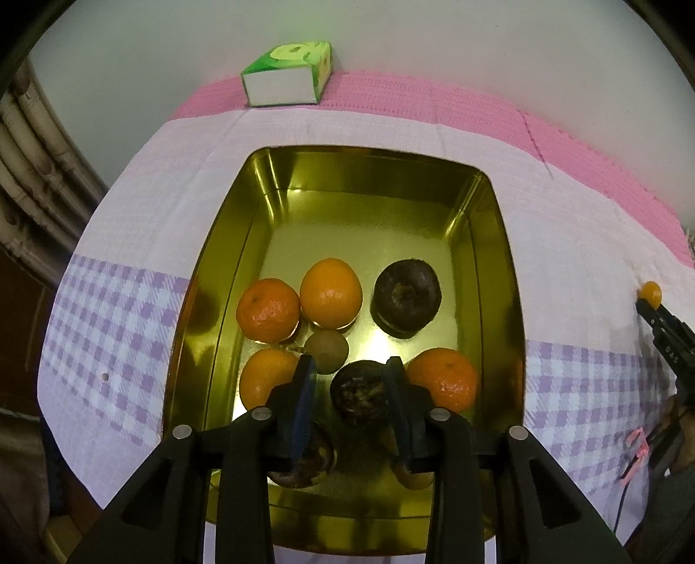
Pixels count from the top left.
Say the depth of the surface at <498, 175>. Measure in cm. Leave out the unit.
22.9
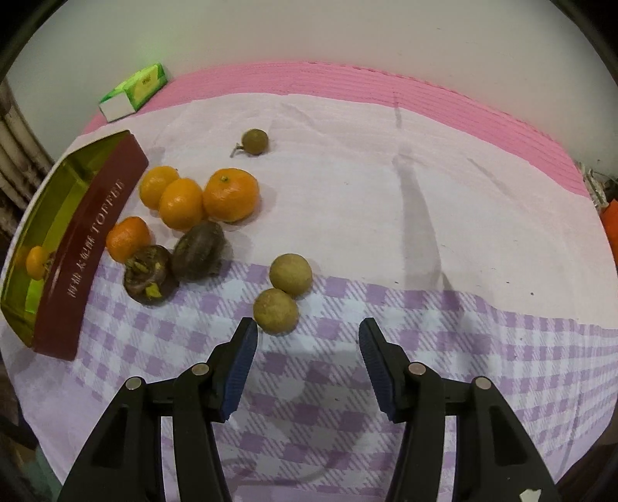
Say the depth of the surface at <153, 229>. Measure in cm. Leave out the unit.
17.1
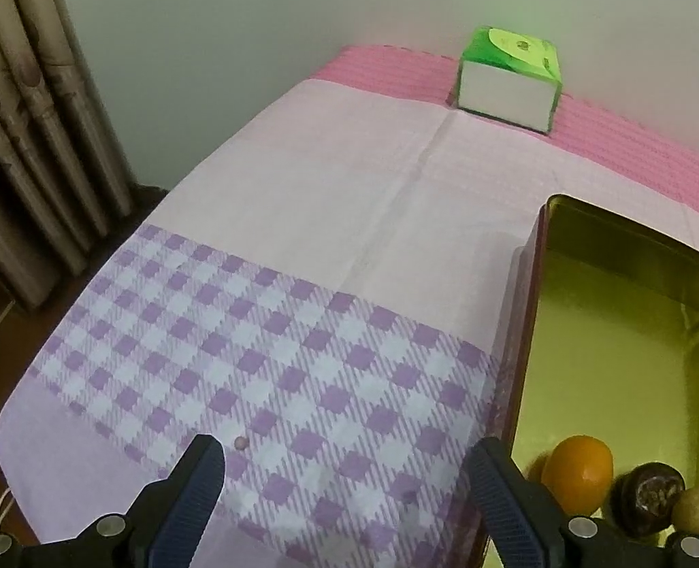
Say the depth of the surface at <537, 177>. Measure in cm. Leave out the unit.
31.6
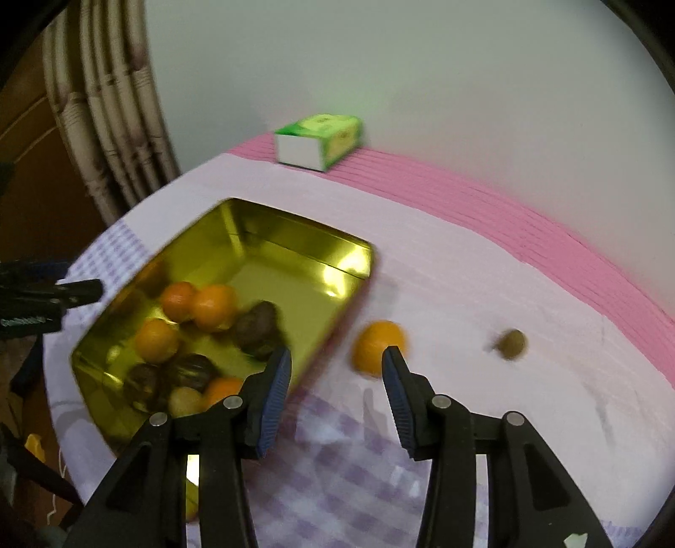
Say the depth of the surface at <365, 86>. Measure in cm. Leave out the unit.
34.9
